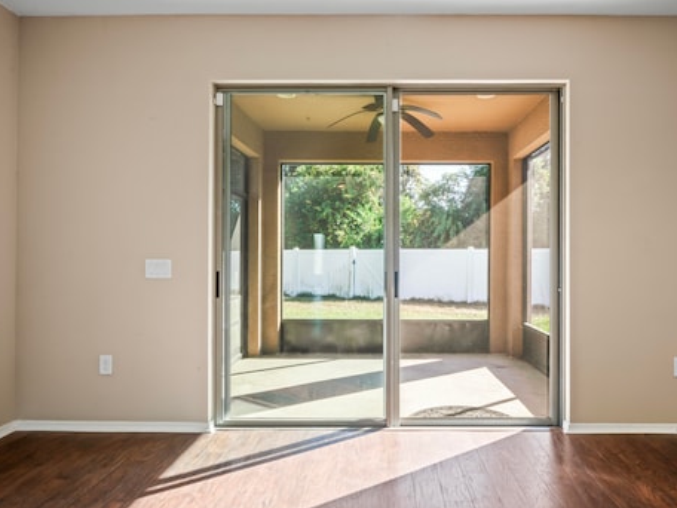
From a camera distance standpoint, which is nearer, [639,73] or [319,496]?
[319,496]

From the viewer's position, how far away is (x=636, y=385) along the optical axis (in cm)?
359

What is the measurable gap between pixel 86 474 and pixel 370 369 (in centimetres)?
171

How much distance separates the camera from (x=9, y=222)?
12.6 feet

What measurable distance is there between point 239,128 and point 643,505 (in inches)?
125

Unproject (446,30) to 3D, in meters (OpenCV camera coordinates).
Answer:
(0.70, -1.44, 3.68)

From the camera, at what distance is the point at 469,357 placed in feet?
12.5

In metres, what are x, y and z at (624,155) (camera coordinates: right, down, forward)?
(1.84, -0.63, 3.58)

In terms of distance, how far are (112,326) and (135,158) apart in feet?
3.59

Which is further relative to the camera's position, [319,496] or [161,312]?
[161,312]

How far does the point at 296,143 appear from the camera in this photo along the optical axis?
12.7ft

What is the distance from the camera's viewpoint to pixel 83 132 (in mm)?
3879

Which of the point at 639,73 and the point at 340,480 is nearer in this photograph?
the point at 340,480

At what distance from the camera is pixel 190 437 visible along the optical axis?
3713 millimetres

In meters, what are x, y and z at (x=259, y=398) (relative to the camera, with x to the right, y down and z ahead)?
(-0.52, 0.96, 3.91)

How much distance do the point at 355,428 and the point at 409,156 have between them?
5.95 ft

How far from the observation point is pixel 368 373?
152 inches

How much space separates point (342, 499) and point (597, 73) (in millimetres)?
2969

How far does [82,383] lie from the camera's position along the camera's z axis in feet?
12.8

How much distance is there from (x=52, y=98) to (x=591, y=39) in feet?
11.5

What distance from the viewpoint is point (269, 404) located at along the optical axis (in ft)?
12.8
